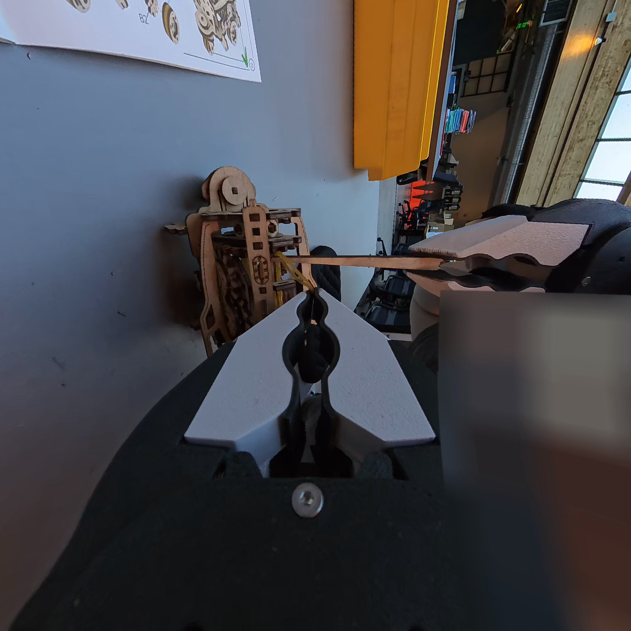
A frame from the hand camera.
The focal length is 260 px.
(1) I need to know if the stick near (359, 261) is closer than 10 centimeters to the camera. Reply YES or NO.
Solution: NO
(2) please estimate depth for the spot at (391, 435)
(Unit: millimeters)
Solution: 65 millimeters, roughly.
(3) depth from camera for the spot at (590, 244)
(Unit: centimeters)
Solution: It's about 16.2 centimeters away.
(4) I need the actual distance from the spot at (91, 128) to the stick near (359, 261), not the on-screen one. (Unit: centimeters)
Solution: 13.1 centimeters or so.
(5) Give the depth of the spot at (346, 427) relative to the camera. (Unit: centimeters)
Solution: Depth: 6.9 centimeters.
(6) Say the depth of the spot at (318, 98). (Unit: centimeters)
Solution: About 28.7 centimeters.
